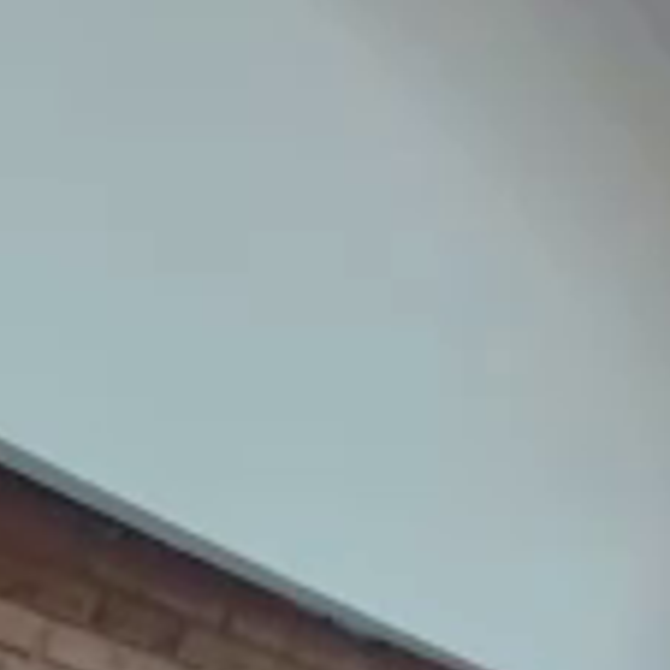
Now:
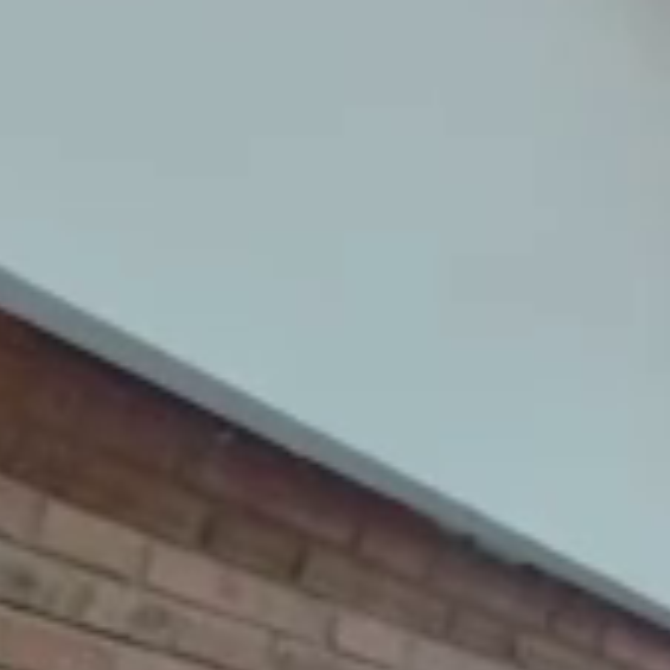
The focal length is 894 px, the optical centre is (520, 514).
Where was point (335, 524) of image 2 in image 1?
[208, 607]
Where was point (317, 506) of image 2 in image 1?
[193, 592]
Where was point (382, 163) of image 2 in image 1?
[253, 302]
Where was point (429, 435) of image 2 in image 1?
[288, 535]
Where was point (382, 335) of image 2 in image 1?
[249, 451]
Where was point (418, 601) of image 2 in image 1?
out of view
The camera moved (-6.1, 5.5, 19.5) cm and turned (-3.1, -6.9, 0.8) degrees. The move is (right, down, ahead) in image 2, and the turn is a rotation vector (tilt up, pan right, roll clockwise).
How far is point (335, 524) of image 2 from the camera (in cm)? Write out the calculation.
Same point in image 1: (208, 607)
Lens distortion: too large to triangulate
Estimated depth ~ 102.9 cm
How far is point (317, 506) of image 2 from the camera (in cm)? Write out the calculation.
Same point in image 1: (193, 592)
Lens distortion: too large to triangulate
Estimated depth ~ 101.2 cm
